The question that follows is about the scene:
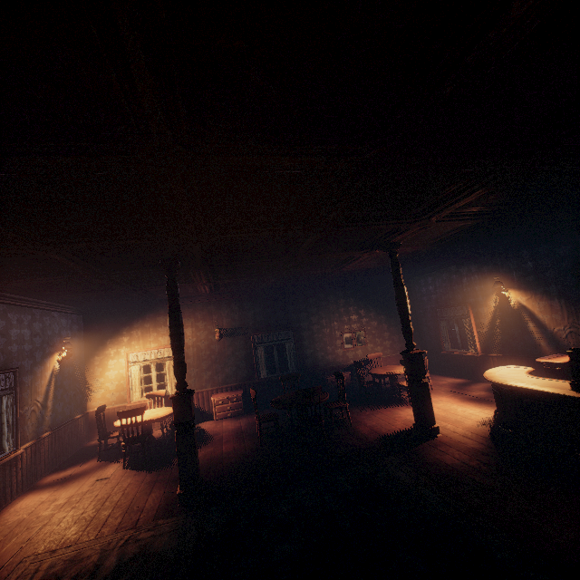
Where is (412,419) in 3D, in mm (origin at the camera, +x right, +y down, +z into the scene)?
(2848, 2995, 6727)

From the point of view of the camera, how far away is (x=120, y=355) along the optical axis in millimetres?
9164

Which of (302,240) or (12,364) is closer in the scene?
(302,240)

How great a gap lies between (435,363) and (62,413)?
11.9 metres

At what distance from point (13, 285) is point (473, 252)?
1121cm

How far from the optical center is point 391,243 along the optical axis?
20.1ft

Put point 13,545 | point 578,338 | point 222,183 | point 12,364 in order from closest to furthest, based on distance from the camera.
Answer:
point 222,183
point 13,545
point 12,364
point 578,338

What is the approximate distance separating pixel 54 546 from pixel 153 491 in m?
1.39

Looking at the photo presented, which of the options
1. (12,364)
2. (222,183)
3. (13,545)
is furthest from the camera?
(12,364)

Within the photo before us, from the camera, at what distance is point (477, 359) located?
9094mm

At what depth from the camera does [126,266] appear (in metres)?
5.15

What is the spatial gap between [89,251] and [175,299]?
57.1 inches

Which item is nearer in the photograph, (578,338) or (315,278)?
(578,338)

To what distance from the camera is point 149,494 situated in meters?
5.00

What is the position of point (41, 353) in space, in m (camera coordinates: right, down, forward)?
(-5.87, 1.51, 6.85)

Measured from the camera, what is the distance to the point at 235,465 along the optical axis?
5.64m

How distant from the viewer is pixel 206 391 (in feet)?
31.2

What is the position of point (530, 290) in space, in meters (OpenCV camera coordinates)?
(6.10, 0.01, 7.36)

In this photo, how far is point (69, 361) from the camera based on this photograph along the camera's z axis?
8.04 metres

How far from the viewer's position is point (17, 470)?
566 centimetres

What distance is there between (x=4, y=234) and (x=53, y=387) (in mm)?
5680

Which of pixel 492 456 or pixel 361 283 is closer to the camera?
pixel 492 456

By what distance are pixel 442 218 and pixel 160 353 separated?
8.73 metres
